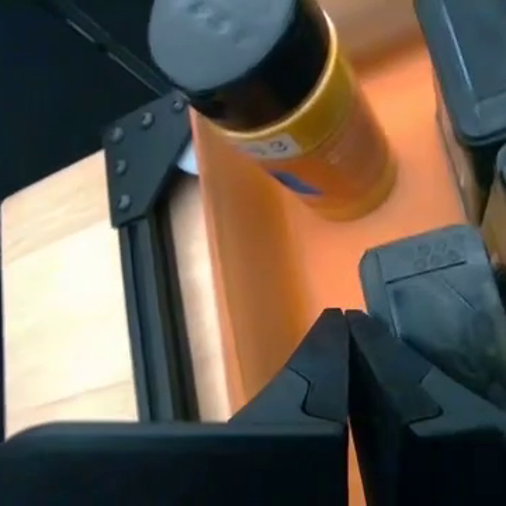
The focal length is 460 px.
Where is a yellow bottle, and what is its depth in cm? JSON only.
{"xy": [246, 54], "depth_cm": 10.6}
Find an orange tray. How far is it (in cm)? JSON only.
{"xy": [287, 253], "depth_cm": 20.4}
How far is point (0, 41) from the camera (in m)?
0.820
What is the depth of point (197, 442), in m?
0.035
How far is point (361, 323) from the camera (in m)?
0.096
